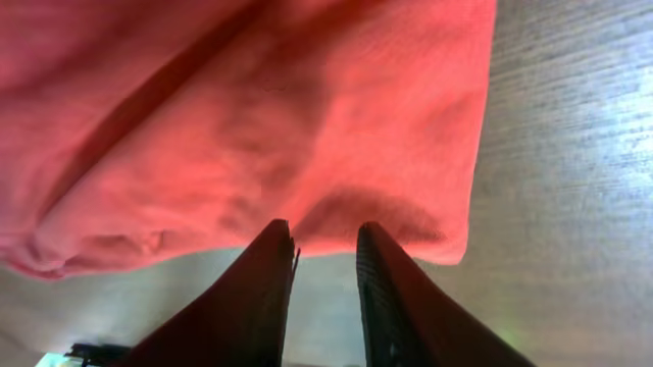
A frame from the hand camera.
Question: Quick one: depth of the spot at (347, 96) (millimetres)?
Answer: 109 mm

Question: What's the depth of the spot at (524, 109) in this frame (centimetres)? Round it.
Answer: 11 cm

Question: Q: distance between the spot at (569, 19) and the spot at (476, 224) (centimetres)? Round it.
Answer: 9 cm

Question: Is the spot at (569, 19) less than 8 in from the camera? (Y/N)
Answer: Y

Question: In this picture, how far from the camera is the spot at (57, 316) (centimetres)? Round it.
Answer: 45 cm

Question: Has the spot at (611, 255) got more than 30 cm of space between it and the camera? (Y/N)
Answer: N

